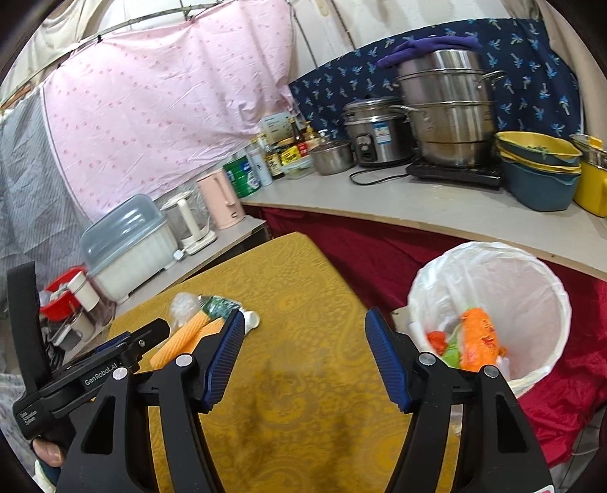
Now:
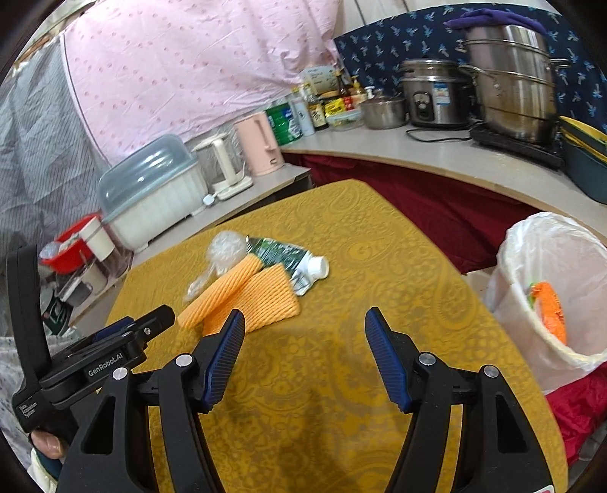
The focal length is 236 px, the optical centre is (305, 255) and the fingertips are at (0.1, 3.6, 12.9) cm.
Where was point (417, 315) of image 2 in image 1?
[321, 355]
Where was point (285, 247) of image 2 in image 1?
[228, 303]
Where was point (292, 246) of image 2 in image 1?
[233, 302]
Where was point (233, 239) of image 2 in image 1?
[187, 299]
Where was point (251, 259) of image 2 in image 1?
[200, 315]
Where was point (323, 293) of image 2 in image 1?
[254, 339]
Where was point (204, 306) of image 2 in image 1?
[172, 349]
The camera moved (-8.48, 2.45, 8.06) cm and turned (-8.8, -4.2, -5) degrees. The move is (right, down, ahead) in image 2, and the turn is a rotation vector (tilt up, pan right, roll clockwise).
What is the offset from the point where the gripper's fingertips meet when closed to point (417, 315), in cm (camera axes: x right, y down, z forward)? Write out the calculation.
In image 1: (321, 355)
Lens distortion: too large to triangulate
Depth by eye: about 22.4 cm
Right of the camera: about 11.9 cm
Down from the camera: about 6.4 cm
From the fingertips = (right, down, depth) - fingertips = (11.9, 6.4, 22.4) - (0.1, 3.6, 12.9) = (11.8, 2.8, 9.5) cm
Between the fingers? no
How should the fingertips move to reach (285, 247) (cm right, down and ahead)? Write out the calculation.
In image 1: (228, 303)
Lens distortion: too large to triangulate
Depth by eye: about 35.3 cm
Right of the camera = (x - centre x) * depth / focal length = (285 - 305) * 35.3 / 236 = -3.0 cm
Down from the camera = (y - centre y) * depth / focal length = (247 - 255) * 35.3 / 236 = -1.2 cm
From the fingertips = (right, down, depth) - fingertips = (-3.0, -1.2, 35.3) - (0.1, 3.6, 12.9) = (-3.1, -4.8, 22.4) cm
Between the fingers? no
